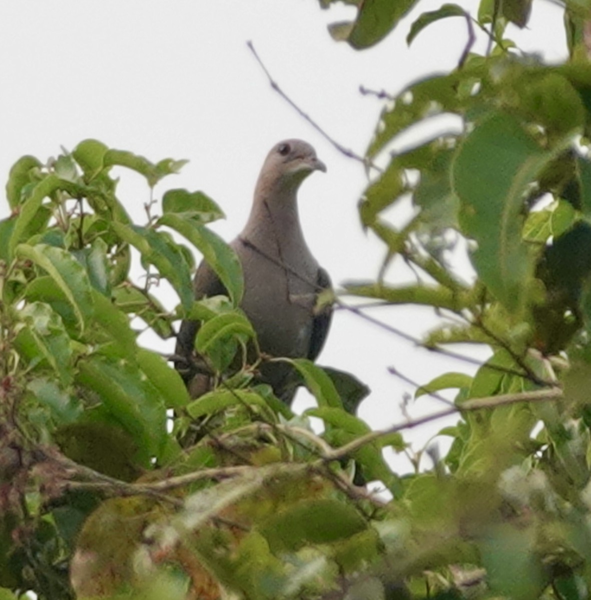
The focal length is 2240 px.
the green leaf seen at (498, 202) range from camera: 2163 mm
